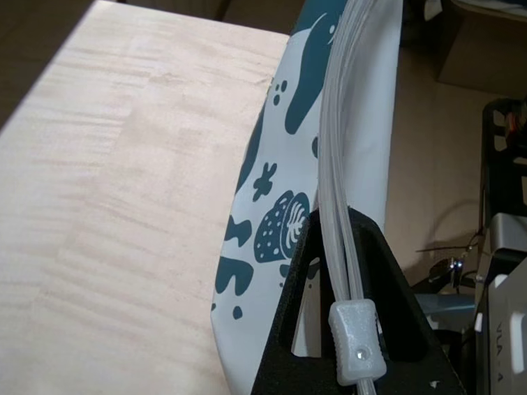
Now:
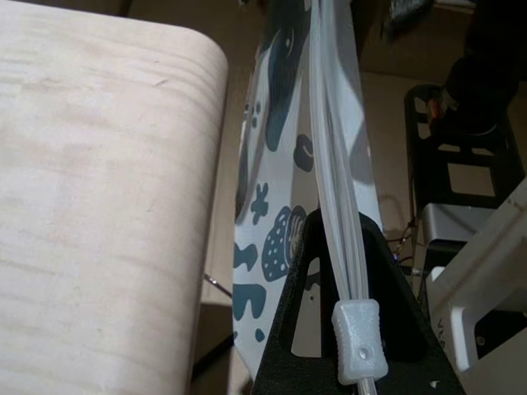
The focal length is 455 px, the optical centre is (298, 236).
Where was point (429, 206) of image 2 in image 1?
[498, 216]
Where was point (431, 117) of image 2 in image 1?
[508, 130]
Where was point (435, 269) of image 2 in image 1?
[498, 277]
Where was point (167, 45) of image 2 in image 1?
[269, 49]
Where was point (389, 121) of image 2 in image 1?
[466, 134]
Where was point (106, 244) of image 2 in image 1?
[209, 213]
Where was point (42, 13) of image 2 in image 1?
[168, 19]
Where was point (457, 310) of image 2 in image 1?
[517, 316]
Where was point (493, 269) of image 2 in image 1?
out of view
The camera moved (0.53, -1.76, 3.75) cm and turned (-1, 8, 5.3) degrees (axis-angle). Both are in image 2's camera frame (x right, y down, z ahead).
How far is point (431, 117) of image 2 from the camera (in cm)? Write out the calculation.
Match in image 1: (508, 130)
Lens distortion: small
Without the rotation = (508, 130) rotated by (1, -8, -5.3) degrees = (426, 112)
Disparity in x = 426 - 431 = -5 px, too small to triangulate
Estimated depth: about 61.5 cm
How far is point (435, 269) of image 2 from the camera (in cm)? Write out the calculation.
Match in image 1: (498, 277)
Lens distortion: small
Without the rotation = (498, 277) rotated by (1, -8, -5.3) degrees = (428, 252)
Disparity in y = 252 - 269 = -17 px
Pixels from centre = 252 - 236 = 16 px
Depth = (focal length * move down - pixels from centre * move ahead) / disparity = (455 * (-1.76) - 16 * 3.75) / (-17) = (-800.8 - 60) / (-17) = -860.8 / (-17) = 50.6 cm
